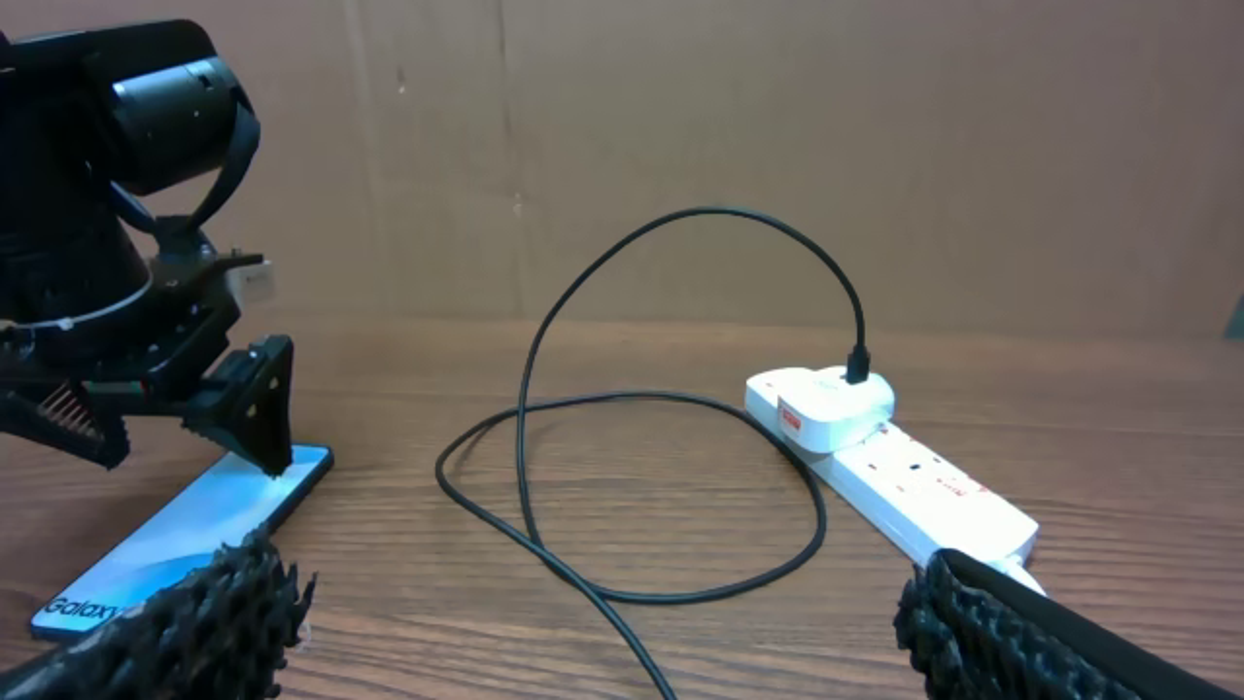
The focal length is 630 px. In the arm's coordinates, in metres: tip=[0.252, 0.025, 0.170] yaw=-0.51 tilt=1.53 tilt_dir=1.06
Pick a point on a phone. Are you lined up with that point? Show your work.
Phone: pixel (240, 498)
Where the gripper would land if lowered straight down: below the picture
Error right in the picture ≈ -0.237 m
Error up in the picture ≈ 0.231 m
Picture right, in the arm's axes = (cos(yaw), sin(yaw)) = (cos(-0.51), sin(-0.51)) = (0.873, -0.488)
Picture up, in the arm's axes = (-sin(yaw), cos(yaw)) = (0.488, 0.873)
Move = error right × picture right + error up × picture up = -0.237 × (0.873, -0.488) + 0.231 × (0.488, 0.873) = (-0.094, 0.317) m
Target = tip + move = (0.252, 0.025) + (-0.094, 0.317) = (0.158, 0.342) m
Length of the move = √((-0.094)² + 0.317²) = 0.331 m
Lined up (within 0.02 m)? 0.331 ≥ 0.02, so no
